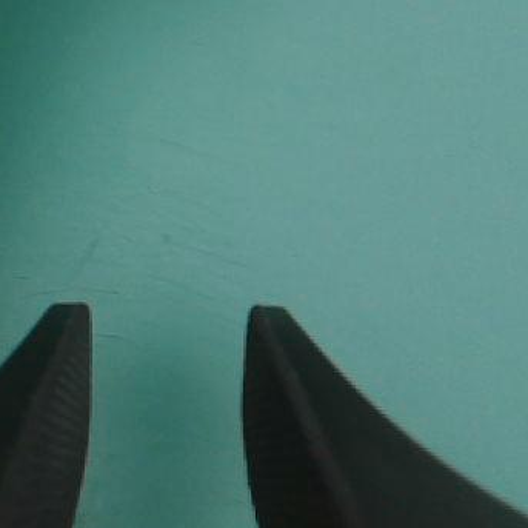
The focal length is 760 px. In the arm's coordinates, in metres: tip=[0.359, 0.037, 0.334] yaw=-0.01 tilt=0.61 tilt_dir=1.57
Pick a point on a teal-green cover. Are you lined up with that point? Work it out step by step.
Teal-green cover: pixel (284, 57)
Going straight down, the gripper lands at: (159, 357)
Offset right in the image: about 0.063 m
Offset up in the image: about 0.155 m
Image right, in the arm's axes = (cos(yaw), sin(yaw)) = (cos(-0.01), sin(-0.01)) = (1.000, -0.010)
Image up, in the arm's axes = (-sin(yaw), cos(yaw)) = (0.010, 1.000)
Move = offset right * image right + offset up * image up = 0.063 * (1.000, -0.010) + 0.155 * (0.010, 1.000) = (0.065, 0.154) m
New position = tip + move = (0.359, 0.037) + (0.065, 0.154) = (0.424, 0.191) m
Distance to move = sqrt(0.065^2 + 0.154^2) = 0.167 m
Lined up (within 0.02 m)? 0.167 >= 0.02, so no
